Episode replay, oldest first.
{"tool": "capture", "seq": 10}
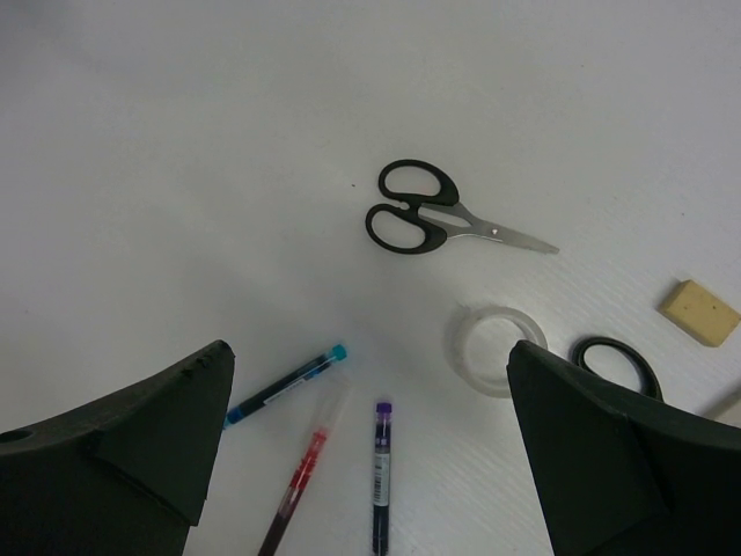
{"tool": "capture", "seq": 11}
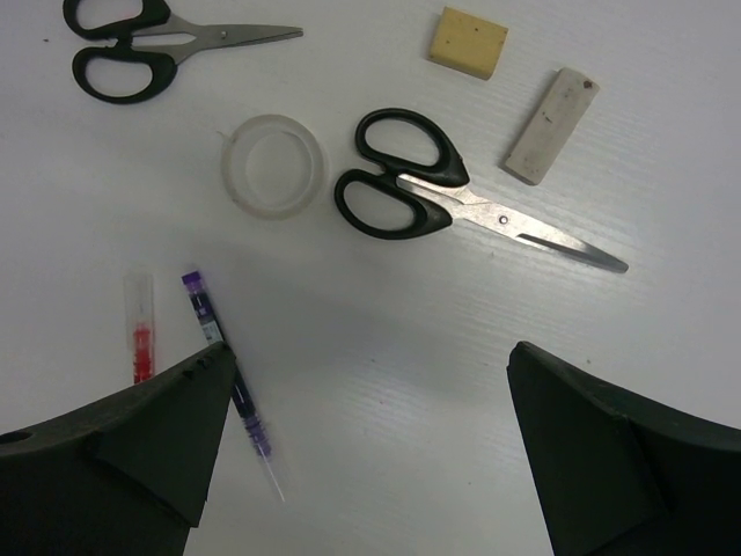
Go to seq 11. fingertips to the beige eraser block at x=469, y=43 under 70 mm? No.
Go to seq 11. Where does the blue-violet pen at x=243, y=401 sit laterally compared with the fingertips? 71 mm to the left.
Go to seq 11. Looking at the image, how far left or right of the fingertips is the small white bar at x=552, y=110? 87 mm to the right.
